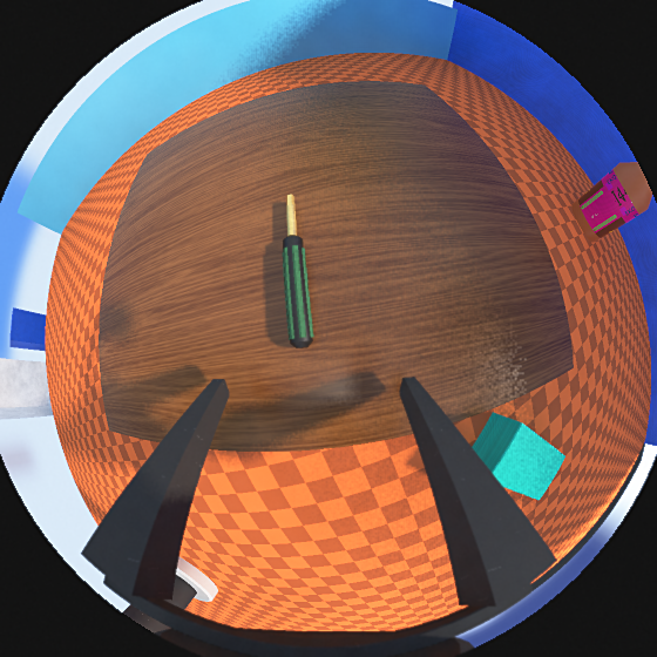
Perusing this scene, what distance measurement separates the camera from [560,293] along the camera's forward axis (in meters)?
0.110

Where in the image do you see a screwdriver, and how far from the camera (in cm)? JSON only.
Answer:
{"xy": [296, 283], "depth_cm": 11.5}

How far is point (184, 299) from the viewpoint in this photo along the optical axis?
0.137 m

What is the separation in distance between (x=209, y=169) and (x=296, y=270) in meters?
0.168

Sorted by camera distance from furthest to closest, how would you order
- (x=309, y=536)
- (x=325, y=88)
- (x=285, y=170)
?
(x=325, y=88) → (x=285, y=170) → (x=309, y=536)

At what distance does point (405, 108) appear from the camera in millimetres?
147

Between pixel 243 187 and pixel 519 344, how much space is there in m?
0.242

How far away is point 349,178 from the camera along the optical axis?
0.449 feet

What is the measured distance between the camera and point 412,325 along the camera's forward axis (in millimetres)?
120

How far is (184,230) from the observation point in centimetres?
14.6

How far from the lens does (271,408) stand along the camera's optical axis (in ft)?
0.399

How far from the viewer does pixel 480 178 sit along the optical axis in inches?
5.05

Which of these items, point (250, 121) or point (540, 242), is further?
point (250, 121)

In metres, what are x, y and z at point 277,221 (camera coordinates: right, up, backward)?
(-0.036, 0.075, -0.137)

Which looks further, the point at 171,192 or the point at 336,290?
the point at 171,192

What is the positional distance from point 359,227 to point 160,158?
0.318m

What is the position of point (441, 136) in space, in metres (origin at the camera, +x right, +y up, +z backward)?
(0.114, 0.193, -0.138)

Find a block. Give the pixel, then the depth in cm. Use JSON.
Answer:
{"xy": [517, 455], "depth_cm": 7.4}

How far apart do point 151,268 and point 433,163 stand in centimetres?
26.2
